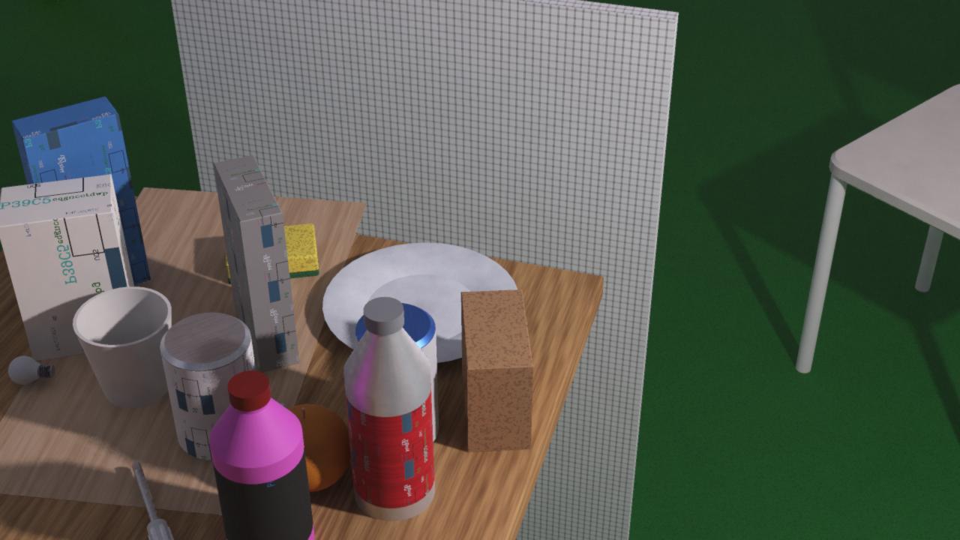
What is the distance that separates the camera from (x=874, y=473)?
7.312 ft

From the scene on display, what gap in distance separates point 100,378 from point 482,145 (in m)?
0.644

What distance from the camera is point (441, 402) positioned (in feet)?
3.853

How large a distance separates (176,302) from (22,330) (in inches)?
5.78

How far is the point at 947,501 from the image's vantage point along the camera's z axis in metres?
2.177

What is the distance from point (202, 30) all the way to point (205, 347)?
711 mm

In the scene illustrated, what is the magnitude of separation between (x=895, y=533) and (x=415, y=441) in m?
1.353

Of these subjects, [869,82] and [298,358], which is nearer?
[298,358]

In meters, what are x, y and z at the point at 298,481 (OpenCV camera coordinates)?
(-0.137, 0.159, 0.982)

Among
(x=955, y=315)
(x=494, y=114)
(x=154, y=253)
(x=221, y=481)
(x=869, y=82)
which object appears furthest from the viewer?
(x=869, y=82)

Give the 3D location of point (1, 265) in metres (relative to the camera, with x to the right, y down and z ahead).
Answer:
(-0.493, -0.005, 1.344)

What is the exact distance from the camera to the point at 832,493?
2.193m

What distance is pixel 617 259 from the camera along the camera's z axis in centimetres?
168.1

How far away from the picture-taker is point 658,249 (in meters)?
2.755

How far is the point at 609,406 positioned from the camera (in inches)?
72.17

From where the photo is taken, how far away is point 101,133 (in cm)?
120.6

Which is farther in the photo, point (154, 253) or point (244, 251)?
point (154, 253)
